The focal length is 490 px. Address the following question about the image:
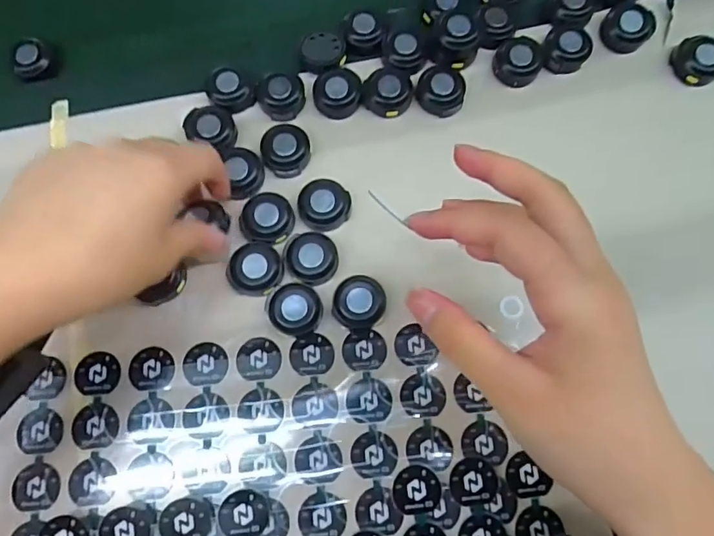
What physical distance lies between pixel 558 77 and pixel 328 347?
22.5cm

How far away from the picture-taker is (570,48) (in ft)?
1.02

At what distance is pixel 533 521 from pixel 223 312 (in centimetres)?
19.6

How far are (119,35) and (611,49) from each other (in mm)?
331

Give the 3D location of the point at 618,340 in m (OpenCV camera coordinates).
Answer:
(0.081, 0.022, 0.153)

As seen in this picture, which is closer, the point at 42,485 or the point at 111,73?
the point at 42,485

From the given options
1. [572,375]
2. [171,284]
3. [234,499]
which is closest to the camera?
[572,375]

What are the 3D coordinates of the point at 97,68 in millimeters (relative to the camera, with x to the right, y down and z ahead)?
(-172, -132, 326)

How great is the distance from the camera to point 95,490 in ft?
0.83

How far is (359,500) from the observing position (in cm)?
25.2

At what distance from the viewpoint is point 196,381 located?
0.27 m

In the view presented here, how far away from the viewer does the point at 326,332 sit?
275 millimetres

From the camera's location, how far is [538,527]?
247mm

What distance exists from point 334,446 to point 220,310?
0.10 meters

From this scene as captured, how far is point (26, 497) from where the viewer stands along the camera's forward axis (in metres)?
0.25

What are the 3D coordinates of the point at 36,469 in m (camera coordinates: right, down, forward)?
(-0.166, 0.105, 0.255)

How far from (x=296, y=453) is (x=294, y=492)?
0.02 metres

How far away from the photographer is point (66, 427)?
0.858 feet

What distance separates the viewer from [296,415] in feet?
0.86

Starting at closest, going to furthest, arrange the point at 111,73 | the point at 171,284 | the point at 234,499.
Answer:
the point at 234,499 < the point at 171,284 < the point at 111,73

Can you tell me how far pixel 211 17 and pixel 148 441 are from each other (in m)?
0.28

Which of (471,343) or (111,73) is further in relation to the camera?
(111,73)

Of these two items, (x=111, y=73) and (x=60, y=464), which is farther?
(x=111, y=73)
